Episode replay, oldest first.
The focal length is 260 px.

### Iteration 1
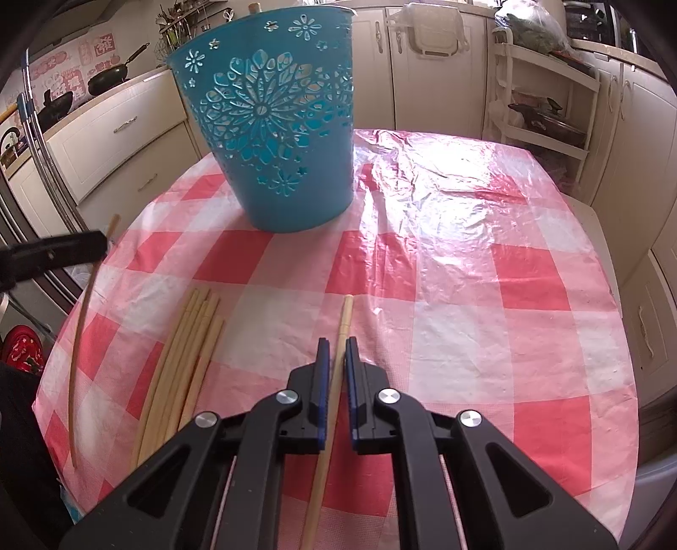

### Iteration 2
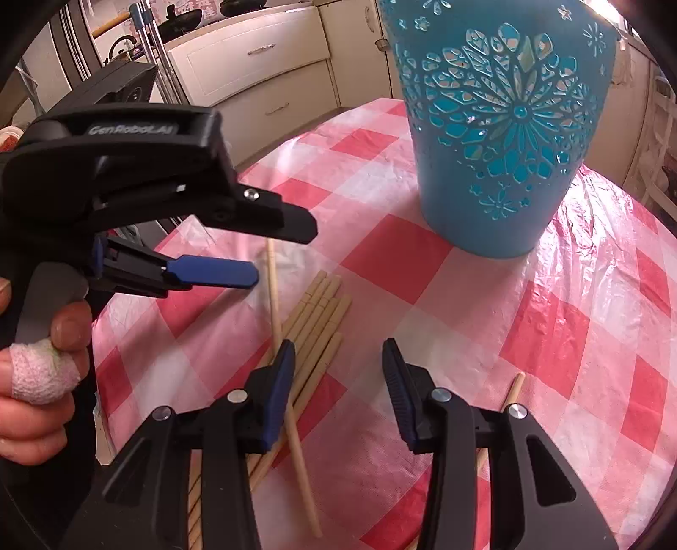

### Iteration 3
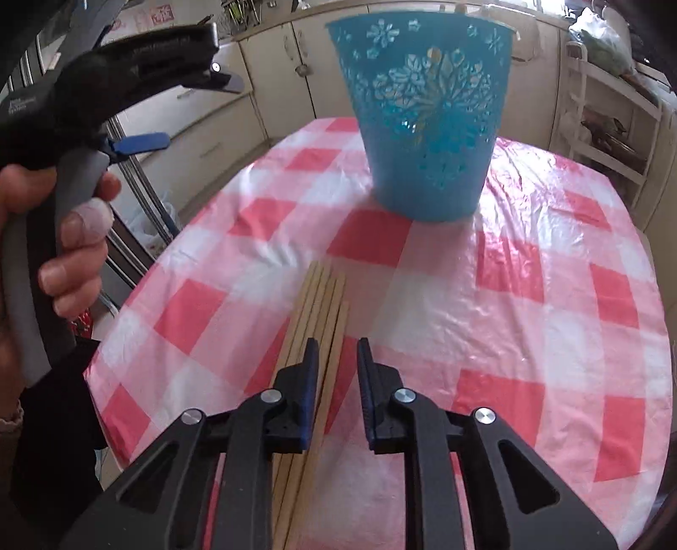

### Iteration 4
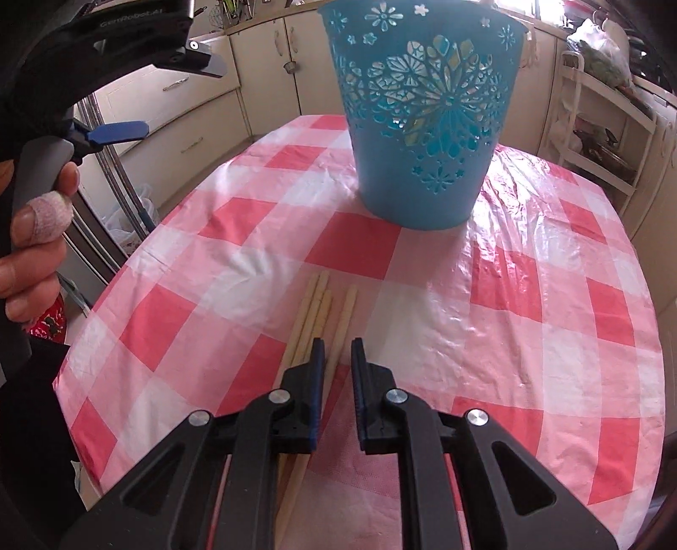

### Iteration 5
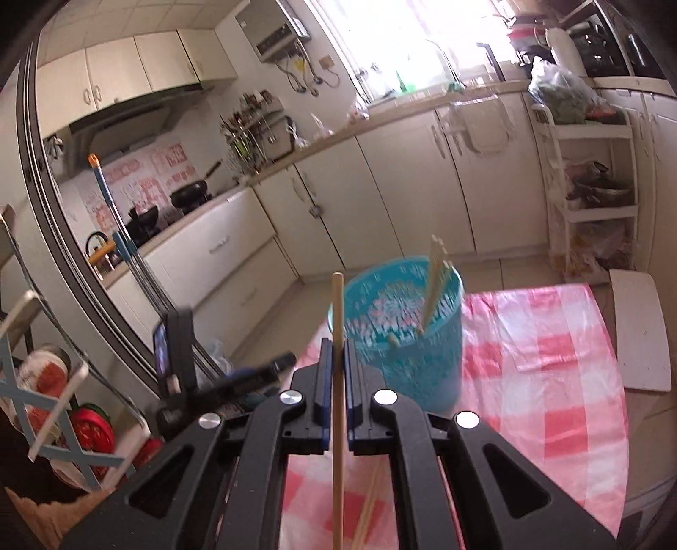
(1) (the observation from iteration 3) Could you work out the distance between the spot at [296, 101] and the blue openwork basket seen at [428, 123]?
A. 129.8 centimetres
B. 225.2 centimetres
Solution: A
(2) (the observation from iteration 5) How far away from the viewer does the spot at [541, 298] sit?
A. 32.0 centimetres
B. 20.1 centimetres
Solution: A
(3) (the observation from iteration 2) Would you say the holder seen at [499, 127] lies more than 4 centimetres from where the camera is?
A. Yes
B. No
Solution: A
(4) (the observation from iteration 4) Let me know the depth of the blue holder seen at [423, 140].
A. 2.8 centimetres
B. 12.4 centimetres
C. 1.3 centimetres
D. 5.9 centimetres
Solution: B
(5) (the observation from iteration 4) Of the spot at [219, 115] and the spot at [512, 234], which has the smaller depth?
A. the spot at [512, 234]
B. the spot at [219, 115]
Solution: A
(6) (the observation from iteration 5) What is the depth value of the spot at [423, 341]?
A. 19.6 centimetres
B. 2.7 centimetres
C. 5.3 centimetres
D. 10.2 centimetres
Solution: A
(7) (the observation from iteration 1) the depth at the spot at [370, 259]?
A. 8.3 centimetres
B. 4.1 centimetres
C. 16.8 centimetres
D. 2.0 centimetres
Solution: C
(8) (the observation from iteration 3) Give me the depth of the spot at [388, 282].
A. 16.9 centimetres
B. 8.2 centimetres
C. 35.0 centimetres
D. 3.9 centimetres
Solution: A
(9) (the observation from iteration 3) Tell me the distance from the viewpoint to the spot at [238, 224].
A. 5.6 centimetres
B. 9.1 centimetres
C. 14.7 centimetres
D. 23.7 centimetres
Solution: D
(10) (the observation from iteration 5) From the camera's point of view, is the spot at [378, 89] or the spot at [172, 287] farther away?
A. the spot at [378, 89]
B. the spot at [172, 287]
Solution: A
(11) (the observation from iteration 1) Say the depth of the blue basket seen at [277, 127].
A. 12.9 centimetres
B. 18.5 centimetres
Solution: A
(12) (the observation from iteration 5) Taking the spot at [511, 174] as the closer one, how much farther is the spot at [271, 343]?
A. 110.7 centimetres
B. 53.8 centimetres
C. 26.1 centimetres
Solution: B
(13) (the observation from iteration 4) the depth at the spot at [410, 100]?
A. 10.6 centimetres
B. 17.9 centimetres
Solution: A
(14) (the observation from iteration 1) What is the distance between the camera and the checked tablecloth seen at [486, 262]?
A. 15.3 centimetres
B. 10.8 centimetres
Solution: A
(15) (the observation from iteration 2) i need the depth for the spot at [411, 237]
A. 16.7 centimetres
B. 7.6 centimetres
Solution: A
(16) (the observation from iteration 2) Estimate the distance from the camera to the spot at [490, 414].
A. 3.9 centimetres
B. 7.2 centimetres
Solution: B
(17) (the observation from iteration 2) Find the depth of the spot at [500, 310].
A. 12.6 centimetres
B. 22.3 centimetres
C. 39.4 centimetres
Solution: A
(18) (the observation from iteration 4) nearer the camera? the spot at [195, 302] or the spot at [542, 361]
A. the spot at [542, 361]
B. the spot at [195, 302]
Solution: A
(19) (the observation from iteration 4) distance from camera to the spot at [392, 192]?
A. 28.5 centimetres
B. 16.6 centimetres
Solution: B
